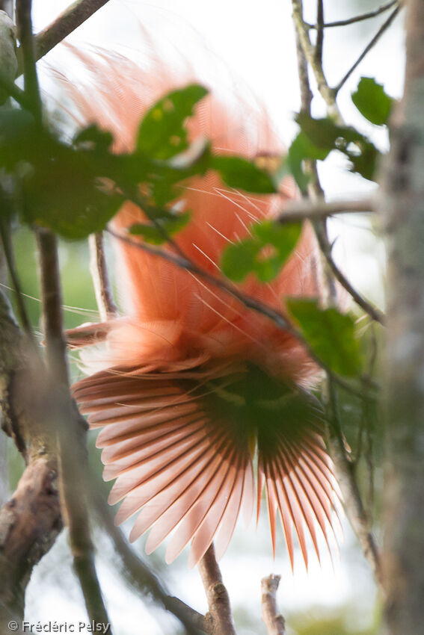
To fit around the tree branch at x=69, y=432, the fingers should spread 0.019 meters.
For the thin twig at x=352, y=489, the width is 0.012 meters.
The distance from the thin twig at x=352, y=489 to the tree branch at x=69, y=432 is 0.200 meters.
